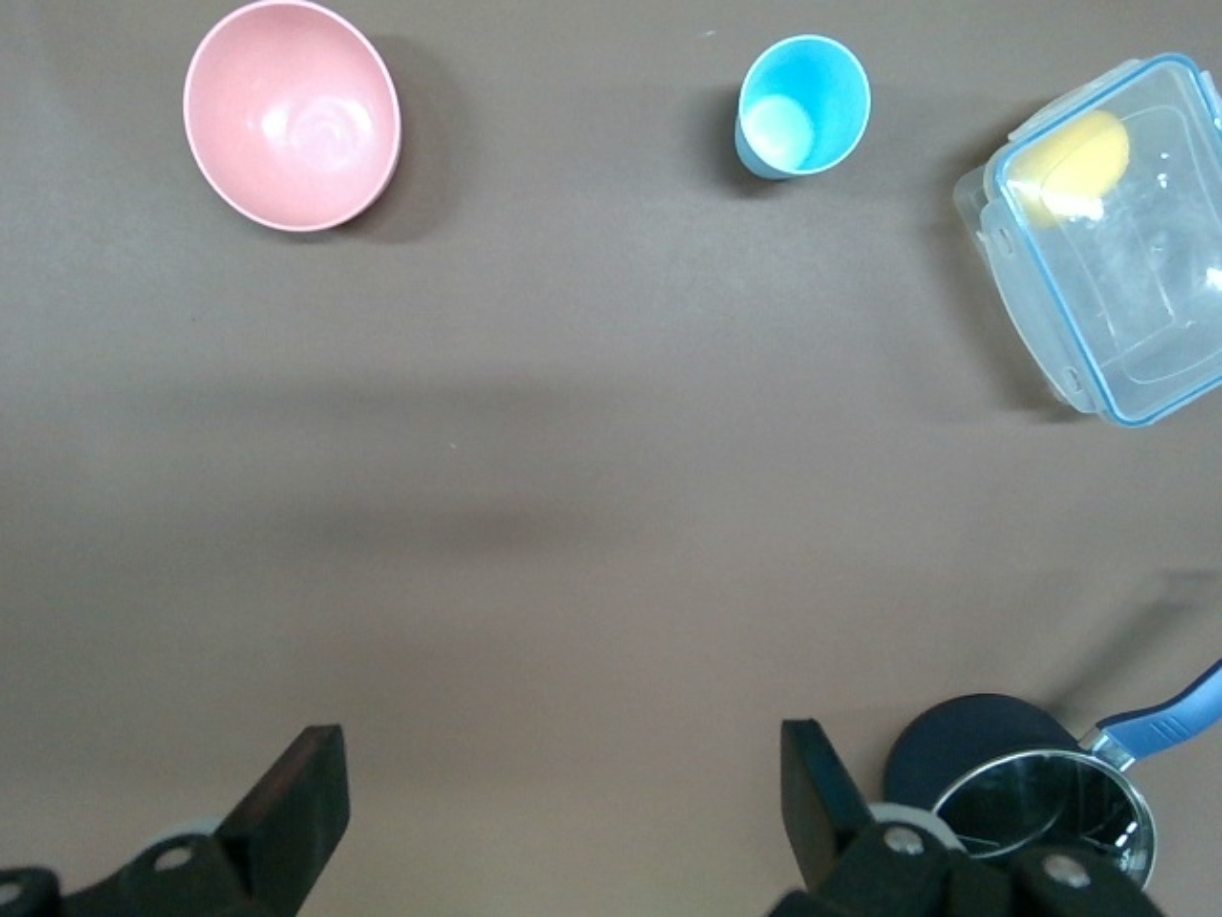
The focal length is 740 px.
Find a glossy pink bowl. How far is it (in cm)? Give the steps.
Location: (291, 106)
Edge pixels: (184, 115), (400, 115)
Size in the image = 400 - 184 = 216 px
Real size ≈ 13.3 cm
Depth = focal length · real size / size in the image = 740 · 13.3 / 216 = 45.6 cm
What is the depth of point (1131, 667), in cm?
58.5
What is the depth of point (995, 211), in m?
0.454
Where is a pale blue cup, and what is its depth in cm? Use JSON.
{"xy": [804, 100], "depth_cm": 49.1}
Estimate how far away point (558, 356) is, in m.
0.537
